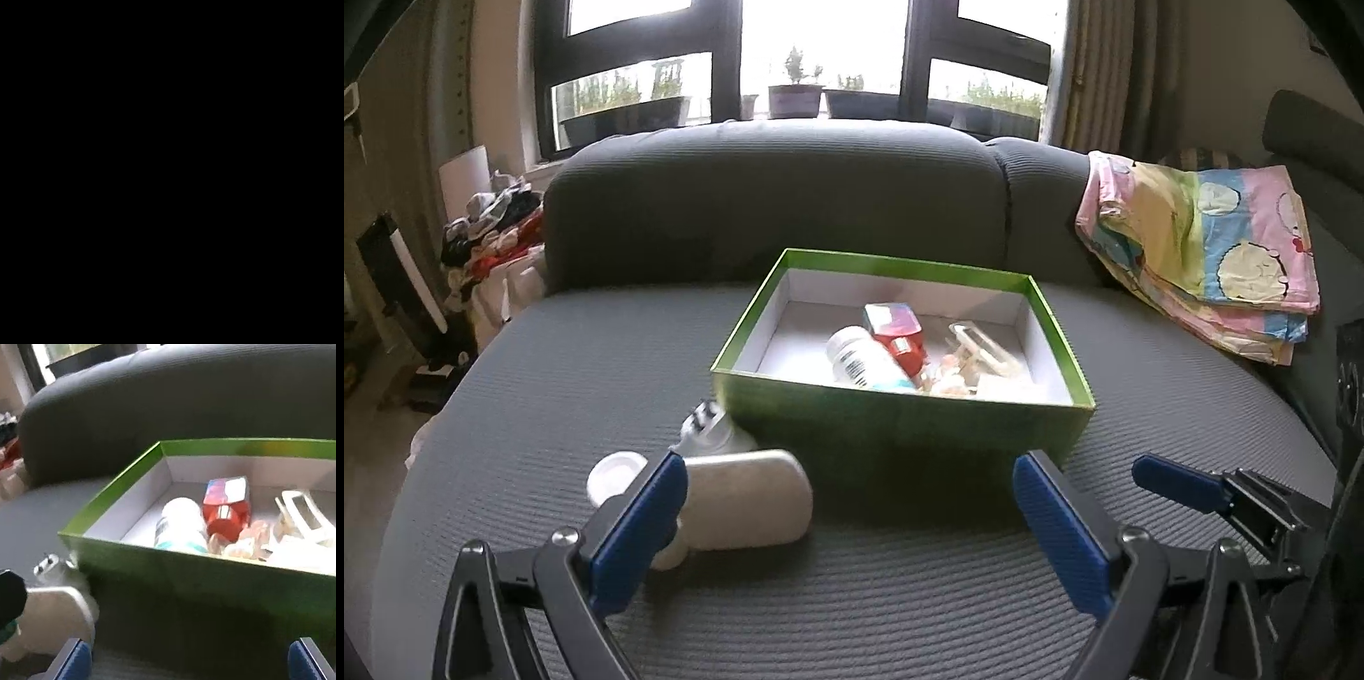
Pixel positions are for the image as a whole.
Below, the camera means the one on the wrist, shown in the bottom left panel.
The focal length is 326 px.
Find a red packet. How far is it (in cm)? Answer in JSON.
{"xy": [226, 507], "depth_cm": 32.8}
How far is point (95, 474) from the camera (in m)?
0.644
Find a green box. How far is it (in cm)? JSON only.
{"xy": [219, 583], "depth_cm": 24.0}
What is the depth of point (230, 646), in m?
0.243
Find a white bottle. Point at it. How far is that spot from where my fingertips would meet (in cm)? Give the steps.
Where the fingertips would meet: at (193, 646), depth ≈ 12.9 cm
White bottle: at (181, 523), depth ≈ 29.8 cm
Forward = object depth − fingertip depth = 29.8 − 12.9 = 16.9 cm
Right of the fingertips ≈ -1.0 cm
Down from the fingertips ≈ -6.7 cm
Total distance = √(forward² + right² + down²) = √(16.9² + (-1.0)² + (-6.7)²) = 18.2 cm
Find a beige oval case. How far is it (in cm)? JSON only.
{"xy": [58, 614], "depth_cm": 25.8}
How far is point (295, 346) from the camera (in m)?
0.441
